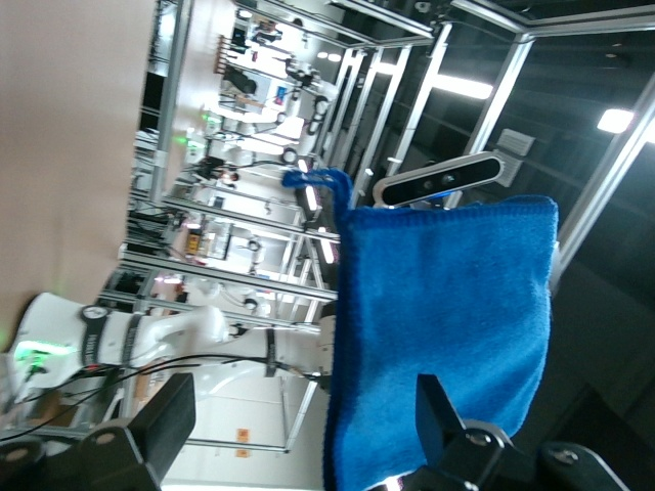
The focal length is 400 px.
The side of the gripper that the towel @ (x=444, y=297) is on is the right.
Measured in the wrist cam image, the towel's vertical distance from the end effector's aim line is 0.042 metres up.
The towel sits 0.167 metres from the camera.
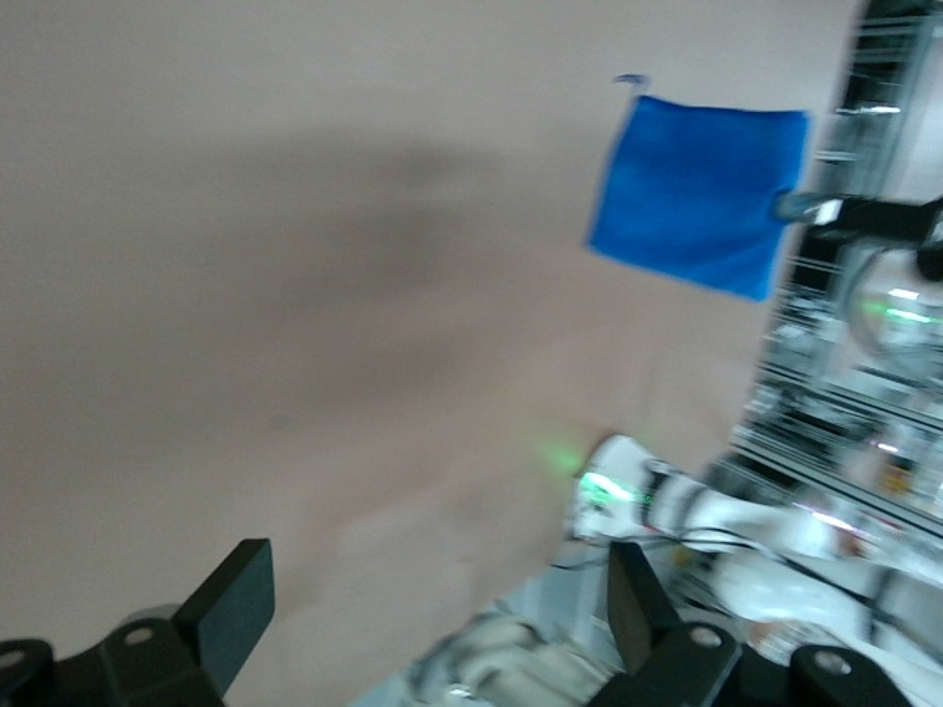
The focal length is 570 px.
The side of the gripper that the towel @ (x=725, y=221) is on is the right.
Measured in the wrist cam image, the towel's vertical distance from the end effector's aim line is 0.146 metres up.
The towel sits 0.451 metres from the camera.
